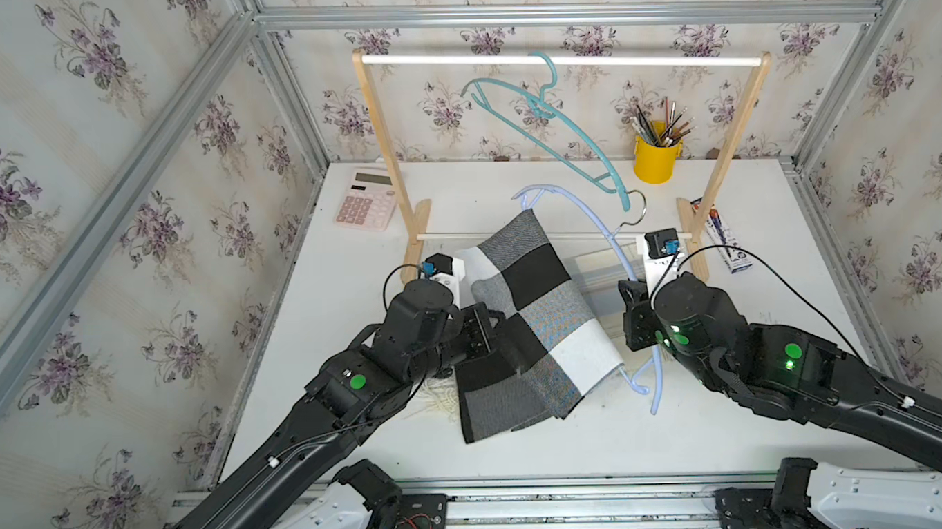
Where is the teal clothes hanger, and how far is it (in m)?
(598, 181), 0.819 m
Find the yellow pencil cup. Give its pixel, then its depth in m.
(654, 164), 1.167 m
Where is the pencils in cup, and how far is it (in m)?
(674, 127), 1.141 m
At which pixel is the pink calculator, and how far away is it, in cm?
(367, 200), 112.9 cm
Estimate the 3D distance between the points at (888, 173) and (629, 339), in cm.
73.7
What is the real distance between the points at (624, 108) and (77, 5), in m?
0.941
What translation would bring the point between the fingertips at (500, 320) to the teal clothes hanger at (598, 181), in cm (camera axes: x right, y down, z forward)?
15.3, -20.9, 7.0
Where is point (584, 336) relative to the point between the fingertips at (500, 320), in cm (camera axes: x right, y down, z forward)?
12.3, 1.7, -2.9
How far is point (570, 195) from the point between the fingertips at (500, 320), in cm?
21.3
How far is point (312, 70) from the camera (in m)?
1.079
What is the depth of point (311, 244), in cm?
108.9
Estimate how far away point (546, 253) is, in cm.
79.5
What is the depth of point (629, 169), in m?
1.227
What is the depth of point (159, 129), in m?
0.730
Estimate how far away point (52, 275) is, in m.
0.570
